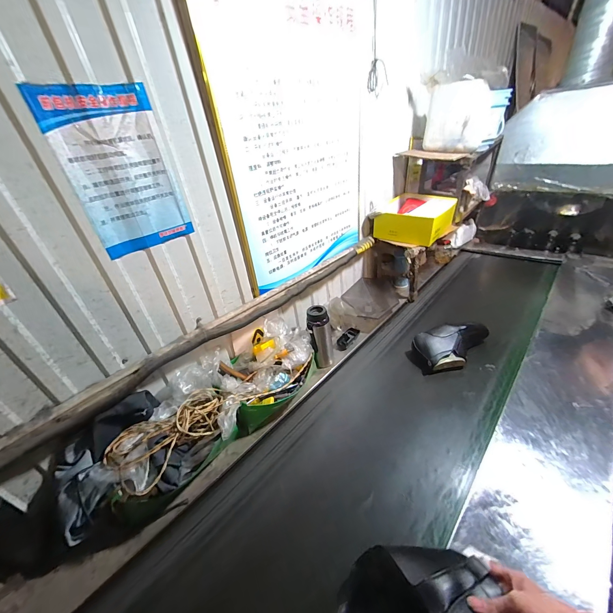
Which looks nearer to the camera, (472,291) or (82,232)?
(82,232)

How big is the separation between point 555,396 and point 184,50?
128.2cm

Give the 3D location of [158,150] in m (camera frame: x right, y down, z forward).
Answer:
(-0.322, -0.339, 0.602)

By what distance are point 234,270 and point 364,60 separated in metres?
0.846

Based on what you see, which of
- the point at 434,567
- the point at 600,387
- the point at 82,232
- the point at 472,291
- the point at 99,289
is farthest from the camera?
the point at 472,291

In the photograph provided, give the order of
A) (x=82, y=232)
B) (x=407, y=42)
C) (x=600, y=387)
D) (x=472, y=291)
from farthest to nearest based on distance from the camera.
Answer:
(x=472, y=291) > (x=407, y=42) > (x=600, y=387) > (x=82, y=232)

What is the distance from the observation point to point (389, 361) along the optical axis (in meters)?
1.072

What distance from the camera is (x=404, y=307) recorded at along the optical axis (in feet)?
4.527

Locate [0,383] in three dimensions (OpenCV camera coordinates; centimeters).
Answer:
(-62.5, 15.7, 56.4)

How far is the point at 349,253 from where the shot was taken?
121.8 cm

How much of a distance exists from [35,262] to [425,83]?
1.403m

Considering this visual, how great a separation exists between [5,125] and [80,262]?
9.49 inches

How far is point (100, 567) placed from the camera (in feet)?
2.040

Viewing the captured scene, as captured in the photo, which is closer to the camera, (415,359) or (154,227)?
(154,227)

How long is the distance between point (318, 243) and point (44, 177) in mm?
807

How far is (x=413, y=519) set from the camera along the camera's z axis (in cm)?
61.8

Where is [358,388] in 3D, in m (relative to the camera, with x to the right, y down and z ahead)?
(0.188, 0.295, 0.995)

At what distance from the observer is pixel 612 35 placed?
1.130 m

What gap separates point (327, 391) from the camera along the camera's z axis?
39.49 inches

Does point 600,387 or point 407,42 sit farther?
point 407,42

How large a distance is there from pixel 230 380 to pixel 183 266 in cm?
37.0

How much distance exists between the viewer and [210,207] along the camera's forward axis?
0.732 m

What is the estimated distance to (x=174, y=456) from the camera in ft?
2.256
